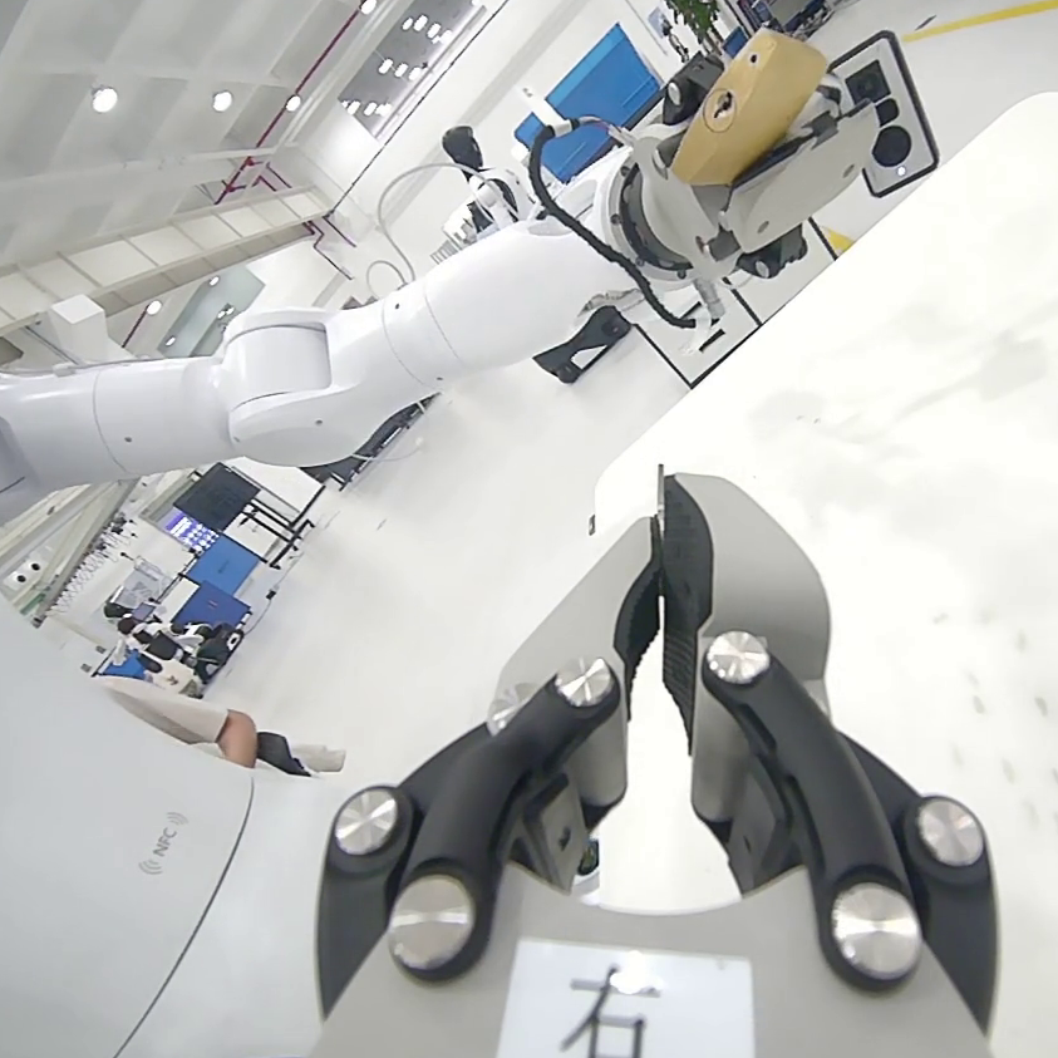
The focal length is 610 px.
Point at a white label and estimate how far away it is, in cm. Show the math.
Location: (594, 1022)
Edges: (505, 1014), (753, 1037)
Apparent size = sqrt((753 - 505)^2 + (1037 - 1014)^2) = 249 px
True size ≈ 2.2 cm
Depth = focal length * true size / apparent size = 610 * 2.2 / 249 = 5.4 cm
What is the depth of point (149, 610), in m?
4.13
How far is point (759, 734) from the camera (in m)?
0.08
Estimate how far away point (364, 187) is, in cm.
525.1
